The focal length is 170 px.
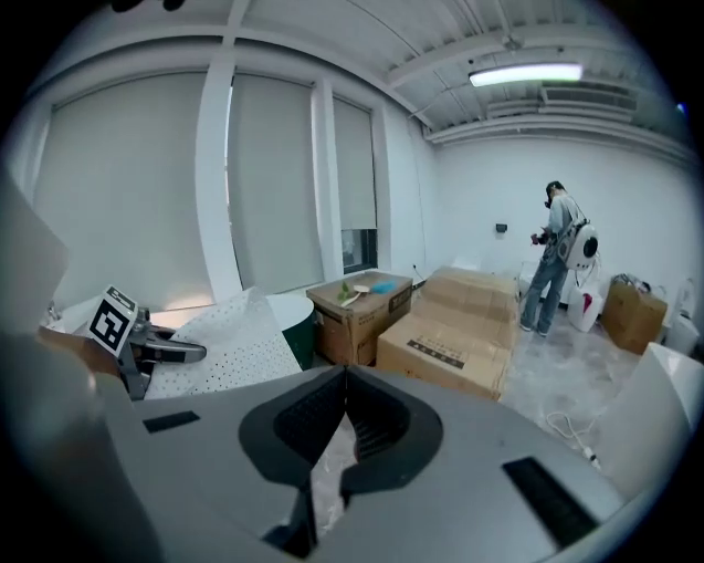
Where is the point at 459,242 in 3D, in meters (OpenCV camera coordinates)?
(1.801, -0.654, 2.504)

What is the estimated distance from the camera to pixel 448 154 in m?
2.166

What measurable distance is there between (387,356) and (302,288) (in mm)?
1047

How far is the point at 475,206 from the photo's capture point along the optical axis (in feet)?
7.071

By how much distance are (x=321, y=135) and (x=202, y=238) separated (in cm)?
126.5

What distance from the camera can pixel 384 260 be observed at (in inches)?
82.81

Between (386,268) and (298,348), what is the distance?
5.095ft

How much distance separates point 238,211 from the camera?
3.440 ft

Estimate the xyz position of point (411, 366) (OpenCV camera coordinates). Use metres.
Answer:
(0.247, 0.351, 0.625)

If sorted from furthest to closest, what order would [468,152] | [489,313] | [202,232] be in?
1. [468,152]
2. [202,232]
3. [489,313]

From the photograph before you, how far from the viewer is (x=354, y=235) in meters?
2.081

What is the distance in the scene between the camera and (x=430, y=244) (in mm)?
2601

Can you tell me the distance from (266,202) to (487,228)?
2.943 metres

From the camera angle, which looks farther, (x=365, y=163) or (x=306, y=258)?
(x=365, y=163)

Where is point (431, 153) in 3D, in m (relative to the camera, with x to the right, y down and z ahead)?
(1.313, -2.116, 2.218)

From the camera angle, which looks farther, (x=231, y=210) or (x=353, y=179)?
(x=353, y=179)

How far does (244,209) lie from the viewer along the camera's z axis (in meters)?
1.075

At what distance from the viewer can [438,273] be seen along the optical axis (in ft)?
3.295

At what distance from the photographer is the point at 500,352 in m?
0.534

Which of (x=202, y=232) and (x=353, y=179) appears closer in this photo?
(x=202, y=232)

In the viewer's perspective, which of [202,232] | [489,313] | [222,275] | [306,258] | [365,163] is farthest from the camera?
[365,163]

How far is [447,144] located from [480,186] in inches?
35.58

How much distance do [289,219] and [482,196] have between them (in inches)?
108.56
